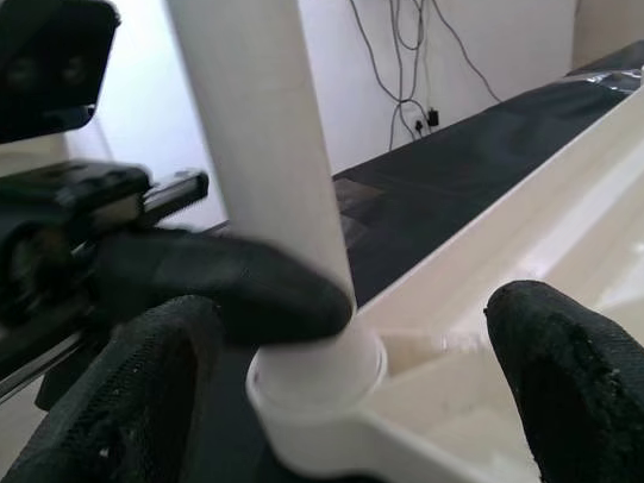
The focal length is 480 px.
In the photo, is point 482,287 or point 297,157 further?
point 482,287

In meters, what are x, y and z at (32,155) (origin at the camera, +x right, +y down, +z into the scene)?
(-0.089, -0.027, 0.147)

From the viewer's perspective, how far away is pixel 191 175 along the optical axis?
192 mm

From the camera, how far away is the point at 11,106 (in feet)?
0.436

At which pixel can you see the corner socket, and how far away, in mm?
[313,382], 165 mm

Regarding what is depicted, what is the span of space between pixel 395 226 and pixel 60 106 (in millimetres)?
267

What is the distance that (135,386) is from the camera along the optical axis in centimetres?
6.7

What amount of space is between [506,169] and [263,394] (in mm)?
330

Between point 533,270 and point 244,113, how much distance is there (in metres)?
0.203

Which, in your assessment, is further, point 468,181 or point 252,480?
point 468,181

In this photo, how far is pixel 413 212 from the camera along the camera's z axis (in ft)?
1.273

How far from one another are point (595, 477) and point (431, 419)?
0.129m

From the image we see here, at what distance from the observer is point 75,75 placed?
0.479ft

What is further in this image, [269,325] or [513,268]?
[513,268]

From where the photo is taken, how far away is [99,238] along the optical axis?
0.451 feet

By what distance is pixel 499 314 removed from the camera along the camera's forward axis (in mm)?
94

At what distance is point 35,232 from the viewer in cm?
12.9

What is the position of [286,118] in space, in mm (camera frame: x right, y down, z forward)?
(-10, -34, 132)
